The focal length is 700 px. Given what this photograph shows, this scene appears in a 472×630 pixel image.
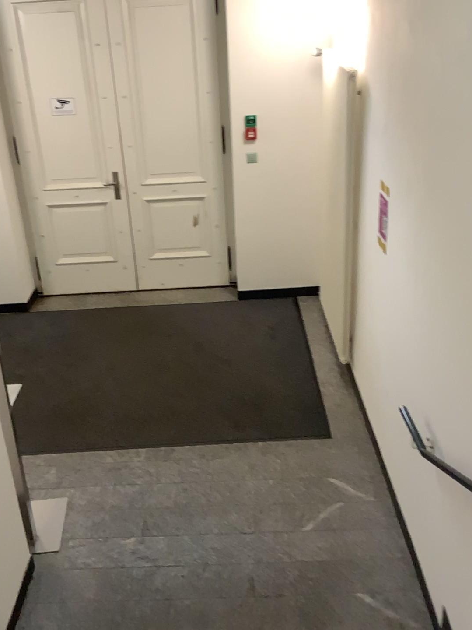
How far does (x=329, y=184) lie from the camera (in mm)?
4478

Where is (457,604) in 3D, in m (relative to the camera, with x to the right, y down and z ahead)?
(0.83, 1.08, 2.71)

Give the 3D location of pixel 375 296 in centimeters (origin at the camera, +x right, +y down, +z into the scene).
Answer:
(76, -10, 383)

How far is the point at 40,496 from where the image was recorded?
402 cm

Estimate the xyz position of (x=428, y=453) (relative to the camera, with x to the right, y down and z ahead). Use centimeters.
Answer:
(78, 56, 291)

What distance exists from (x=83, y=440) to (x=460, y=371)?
8.78ft

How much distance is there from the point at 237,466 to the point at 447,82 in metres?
2.57

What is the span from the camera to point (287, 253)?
4.99 meters

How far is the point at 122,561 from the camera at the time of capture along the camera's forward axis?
3.60 metres

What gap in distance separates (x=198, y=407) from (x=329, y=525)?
1288 mm

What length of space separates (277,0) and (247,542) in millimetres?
3180

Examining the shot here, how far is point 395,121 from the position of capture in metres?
3.20

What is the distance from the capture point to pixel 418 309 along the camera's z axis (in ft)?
9.87

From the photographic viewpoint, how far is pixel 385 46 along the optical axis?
327 centimetres

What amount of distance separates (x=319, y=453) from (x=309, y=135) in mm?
2005

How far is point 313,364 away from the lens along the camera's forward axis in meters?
5.01

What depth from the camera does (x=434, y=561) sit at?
2969 mm
